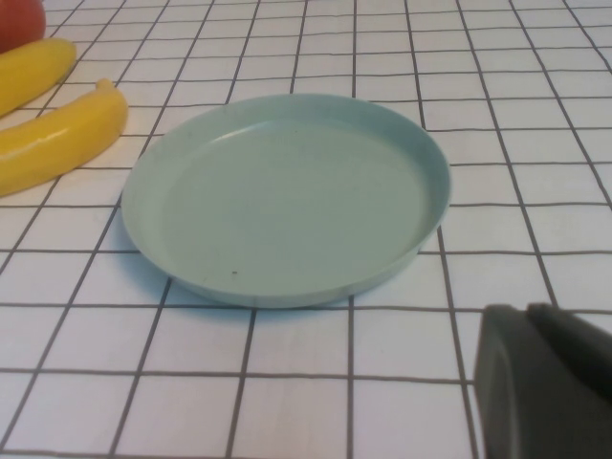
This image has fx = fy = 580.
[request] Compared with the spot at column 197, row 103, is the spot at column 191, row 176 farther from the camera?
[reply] Nope
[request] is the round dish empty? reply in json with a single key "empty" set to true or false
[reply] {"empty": true}
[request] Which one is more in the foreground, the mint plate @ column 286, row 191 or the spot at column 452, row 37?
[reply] The mint plate @ column 286, row 191
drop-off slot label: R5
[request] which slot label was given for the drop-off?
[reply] slot R5
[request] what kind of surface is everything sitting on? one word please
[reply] tiles
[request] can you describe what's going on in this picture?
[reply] an empty, pale green round dish sits on a white tiled surface with dark grout lines. off to the left there are a couple of yellow, banana-like objects and part of something red and rounded. a dark shape, probably part of the gripper, pokes in at the lower right.
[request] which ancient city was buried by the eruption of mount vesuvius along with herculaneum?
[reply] pompeii
